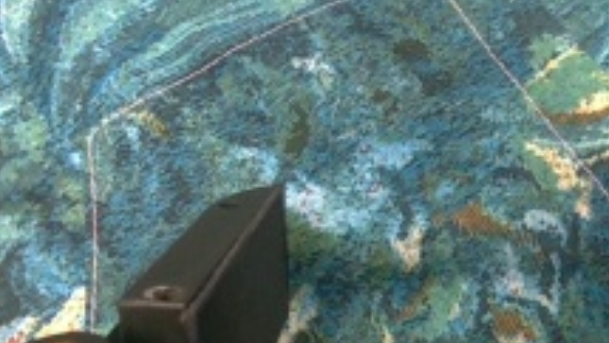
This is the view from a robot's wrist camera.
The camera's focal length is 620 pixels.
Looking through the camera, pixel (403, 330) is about 12 cm away.
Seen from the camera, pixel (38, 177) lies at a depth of 15 cm.
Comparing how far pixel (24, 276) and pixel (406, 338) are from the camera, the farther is pixel (24, 276).
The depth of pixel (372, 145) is 14 cm.
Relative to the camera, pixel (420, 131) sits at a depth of 14 cm.
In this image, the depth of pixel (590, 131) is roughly 13 cm.
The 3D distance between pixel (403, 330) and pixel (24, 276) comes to 8 cm.
